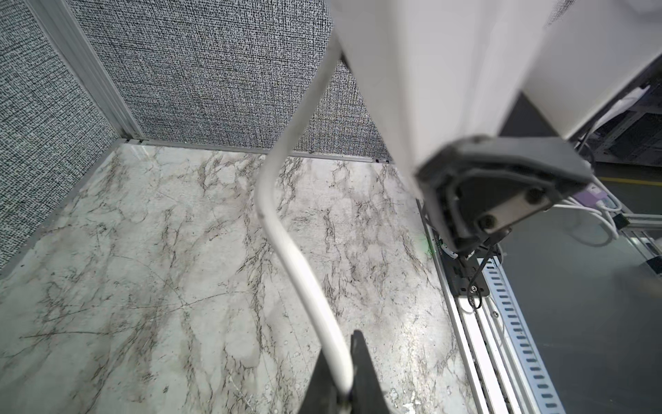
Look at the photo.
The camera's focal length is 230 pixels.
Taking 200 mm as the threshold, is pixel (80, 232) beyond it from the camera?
Yes.
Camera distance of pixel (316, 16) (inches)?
17.2 in.
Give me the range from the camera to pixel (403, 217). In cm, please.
51.0 cm.
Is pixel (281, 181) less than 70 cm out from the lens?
Yes.
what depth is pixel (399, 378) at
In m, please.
0.332 m.
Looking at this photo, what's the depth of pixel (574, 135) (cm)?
11.5 cm.
